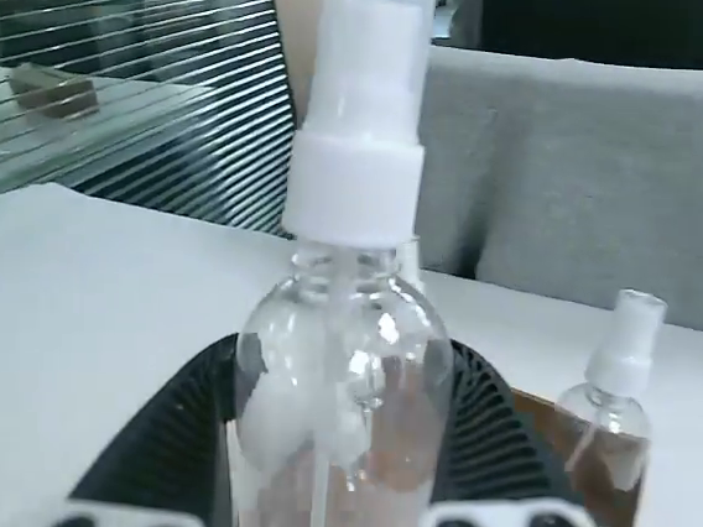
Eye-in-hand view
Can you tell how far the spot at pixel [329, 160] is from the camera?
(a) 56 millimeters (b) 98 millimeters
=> b
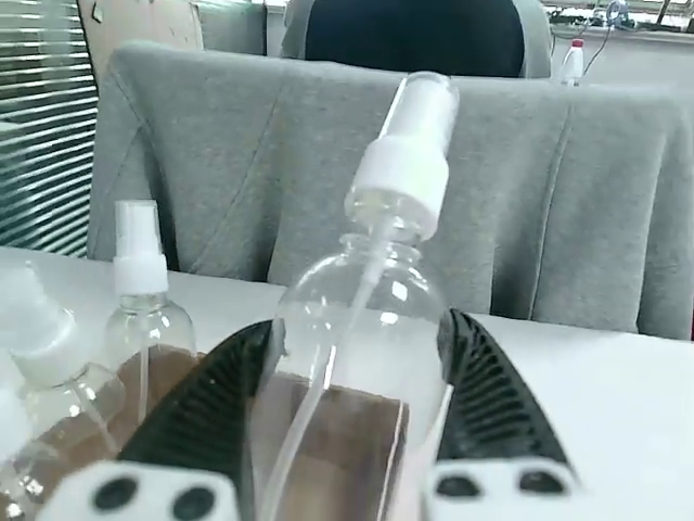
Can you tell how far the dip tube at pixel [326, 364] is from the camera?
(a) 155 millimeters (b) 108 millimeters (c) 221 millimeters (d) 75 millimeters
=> b
